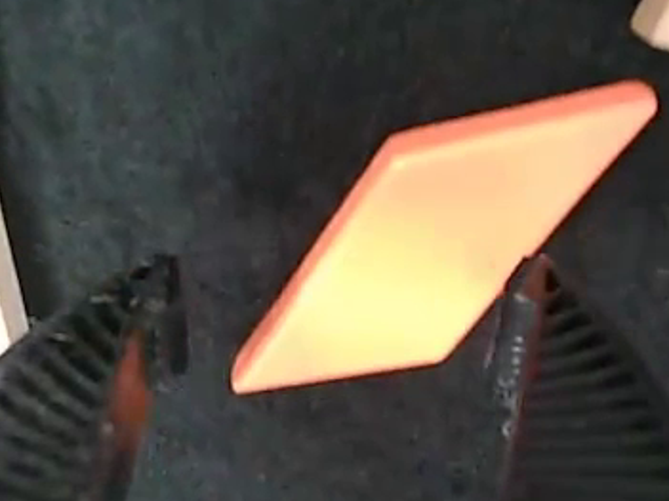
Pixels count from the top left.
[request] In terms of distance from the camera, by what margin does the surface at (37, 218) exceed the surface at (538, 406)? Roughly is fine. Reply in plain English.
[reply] Around 3 centimetres deeper.
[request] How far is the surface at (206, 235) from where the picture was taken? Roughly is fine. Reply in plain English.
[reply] About 14 centimetres.
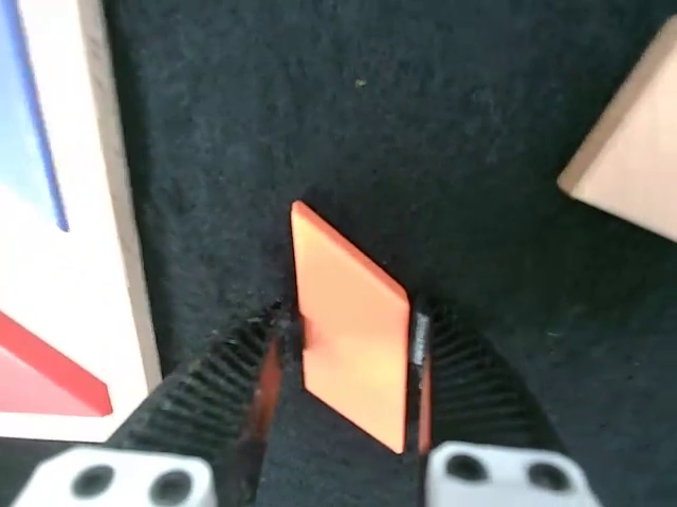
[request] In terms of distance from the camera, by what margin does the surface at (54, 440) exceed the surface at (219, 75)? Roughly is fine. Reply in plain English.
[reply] Around 5 centimetres deeper.
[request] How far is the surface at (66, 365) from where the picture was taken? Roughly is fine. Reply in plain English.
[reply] About 13 centimetres.
